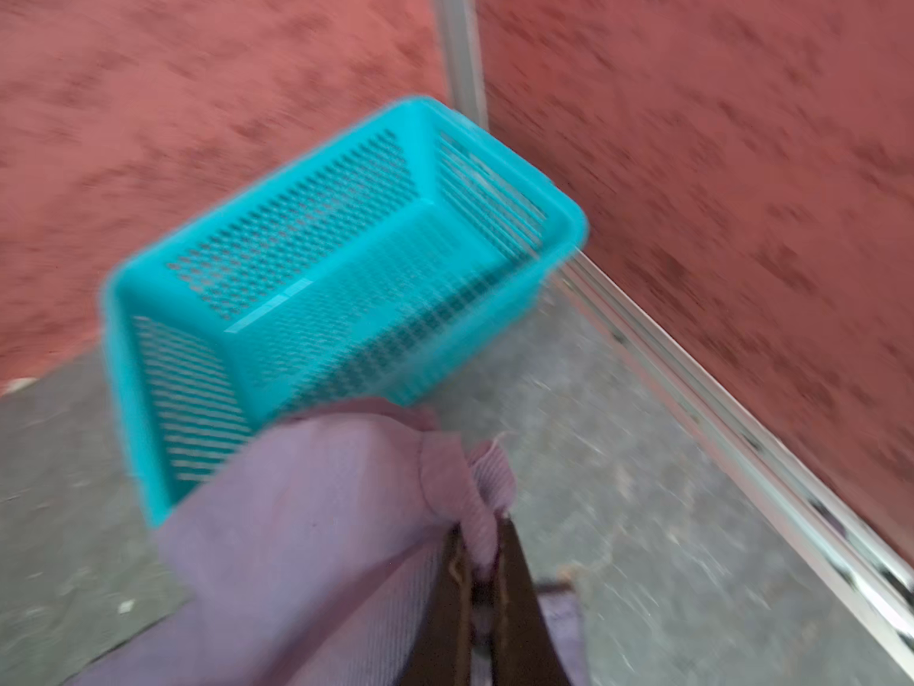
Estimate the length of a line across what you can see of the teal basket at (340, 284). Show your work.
Physical size ~ 36.1 cm
Edge pixels: (120, 415), (540, 173)
Apparent size = sqrt((540 - 120)**2 + (415 - 173)**2) = 485 px
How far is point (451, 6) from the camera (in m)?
0.436
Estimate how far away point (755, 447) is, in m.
0.356
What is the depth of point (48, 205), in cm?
37.7
